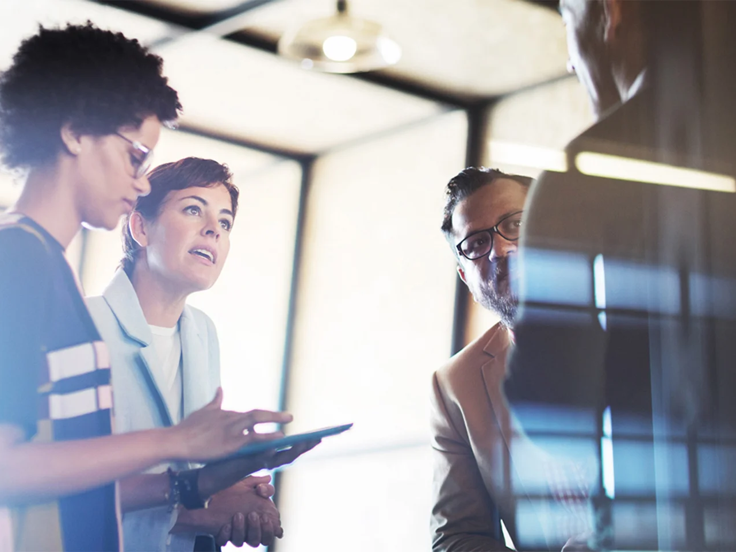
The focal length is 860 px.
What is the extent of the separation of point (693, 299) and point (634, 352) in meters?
0.12

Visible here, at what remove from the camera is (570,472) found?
159 cm

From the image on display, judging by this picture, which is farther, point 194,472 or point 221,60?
point 221,60

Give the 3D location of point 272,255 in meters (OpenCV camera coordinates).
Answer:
(-0.18, -0.04, 1.67)

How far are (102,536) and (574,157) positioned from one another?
3.42ft

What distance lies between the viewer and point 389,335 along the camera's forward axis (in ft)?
5.69

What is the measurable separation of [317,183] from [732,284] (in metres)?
0.82

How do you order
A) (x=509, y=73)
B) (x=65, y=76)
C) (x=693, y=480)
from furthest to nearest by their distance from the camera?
1. (x=509, y=73)
2. (x=65, y=76)
3. (x=693, y=480)

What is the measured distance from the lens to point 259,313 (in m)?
1.64

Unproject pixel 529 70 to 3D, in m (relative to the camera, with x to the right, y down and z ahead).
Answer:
(0.34, -0.44, 1.81)

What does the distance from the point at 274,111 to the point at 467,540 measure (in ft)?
3.04

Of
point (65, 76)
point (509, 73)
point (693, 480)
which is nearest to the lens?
point (693, 480)

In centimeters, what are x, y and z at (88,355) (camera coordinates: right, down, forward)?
(-45, 13, 140)

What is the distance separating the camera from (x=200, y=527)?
146 centimetres

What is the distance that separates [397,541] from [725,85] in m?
1.01

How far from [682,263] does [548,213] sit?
0.84 ft

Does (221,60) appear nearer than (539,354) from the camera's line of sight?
No

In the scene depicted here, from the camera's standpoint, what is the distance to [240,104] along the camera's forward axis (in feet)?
5.60

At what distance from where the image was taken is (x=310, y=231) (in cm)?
172

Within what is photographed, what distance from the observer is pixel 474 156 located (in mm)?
1825

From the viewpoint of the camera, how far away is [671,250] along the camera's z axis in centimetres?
140

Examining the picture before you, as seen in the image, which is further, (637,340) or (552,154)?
(552,154)

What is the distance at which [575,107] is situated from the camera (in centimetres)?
172
